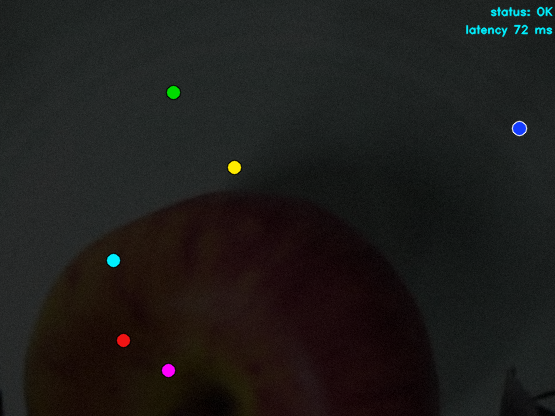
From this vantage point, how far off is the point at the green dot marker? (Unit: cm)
18.9
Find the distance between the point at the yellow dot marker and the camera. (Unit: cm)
18.6
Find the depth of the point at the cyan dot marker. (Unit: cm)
13.5
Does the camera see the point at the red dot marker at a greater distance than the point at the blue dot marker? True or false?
false
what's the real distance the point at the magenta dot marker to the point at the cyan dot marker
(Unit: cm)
2.3
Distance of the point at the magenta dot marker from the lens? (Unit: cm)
12.6
